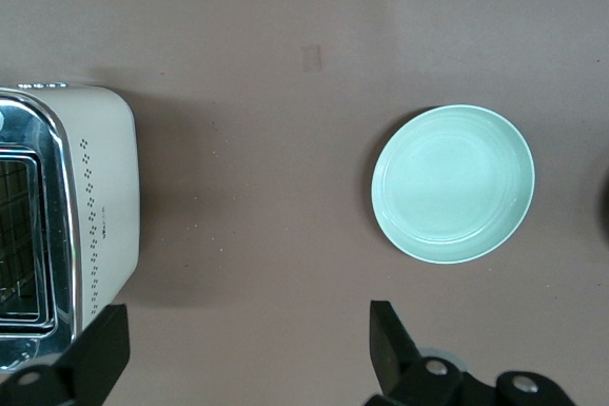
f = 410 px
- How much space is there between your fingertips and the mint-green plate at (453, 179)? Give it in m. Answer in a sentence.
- The distance from the fingertips to the mint-green plate at (453, 179) is 0.415 meters.
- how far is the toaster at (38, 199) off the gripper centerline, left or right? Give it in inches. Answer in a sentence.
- The left/right displacement of the toaster at (38, 199) relative to the tool tip is 7.1 inches to the left.
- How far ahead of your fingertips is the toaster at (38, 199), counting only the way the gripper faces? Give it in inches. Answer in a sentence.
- The approach depth from the fingertips to the toaster at (38, 199) is about 6.3 inches.
